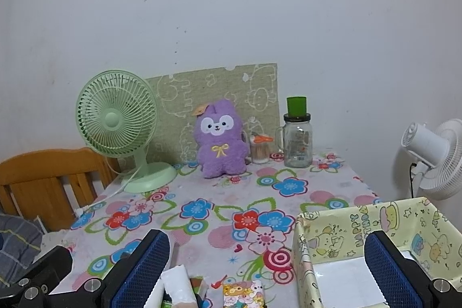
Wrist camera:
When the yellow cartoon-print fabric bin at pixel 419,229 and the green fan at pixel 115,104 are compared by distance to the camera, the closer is the yellow cartoon-print fabric bin.
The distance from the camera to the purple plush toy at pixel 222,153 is 25 in.
